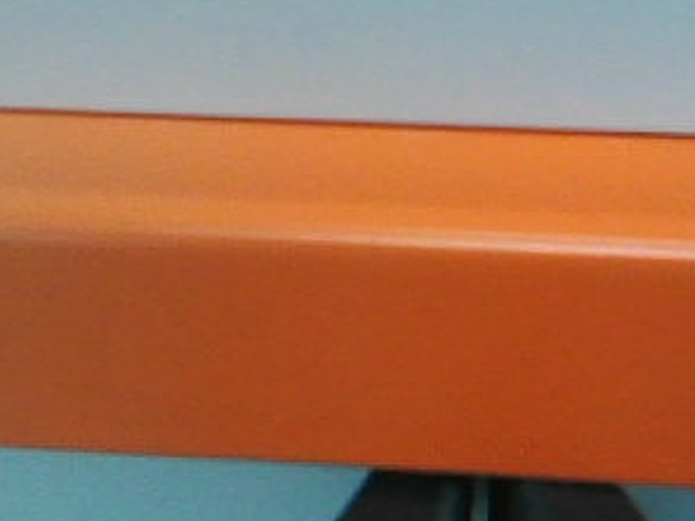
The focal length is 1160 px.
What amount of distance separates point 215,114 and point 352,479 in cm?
4.6

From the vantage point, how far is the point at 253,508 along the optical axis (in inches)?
5.38

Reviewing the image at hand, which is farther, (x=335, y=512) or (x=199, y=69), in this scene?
(x=335, y=512)

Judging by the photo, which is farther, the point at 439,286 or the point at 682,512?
the point at 682,512

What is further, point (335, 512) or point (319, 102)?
point (335, 512)

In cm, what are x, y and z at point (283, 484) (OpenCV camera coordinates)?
(-0.7, 2.5, 13.6)

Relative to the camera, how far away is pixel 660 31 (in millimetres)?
98

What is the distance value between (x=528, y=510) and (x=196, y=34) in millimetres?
52

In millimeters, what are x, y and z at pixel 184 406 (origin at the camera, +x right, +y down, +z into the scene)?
(-13, 12, 96)

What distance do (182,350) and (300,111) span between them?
2.7 cm

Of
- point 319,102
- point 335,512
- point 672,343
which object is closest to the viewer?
point 672,343

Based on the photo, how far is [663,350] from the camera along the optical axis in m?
0.086

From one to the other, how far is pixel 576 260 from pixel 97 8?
52 mm

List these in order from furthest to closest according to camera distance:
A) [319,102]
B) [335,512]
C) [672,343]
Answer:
[335,512], [319,102], [672,343]

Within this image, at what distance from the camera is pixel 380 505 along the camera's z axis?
0.301 ft

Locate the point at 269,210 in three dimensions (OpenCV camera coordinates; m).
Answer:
(-0.006, -0.004, 0.092)

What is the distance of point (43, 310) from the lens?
3.75 inches

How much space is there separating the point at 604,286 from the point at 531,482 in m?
0.019

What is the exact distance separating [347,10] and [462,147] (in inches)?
0.64

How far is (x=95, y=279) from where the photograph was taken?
0.093m

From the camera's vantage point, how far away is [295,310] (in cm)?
9.1

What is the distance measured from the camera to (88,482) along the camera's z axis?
5.51 inches

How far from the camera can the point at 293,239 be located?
89 millimetres
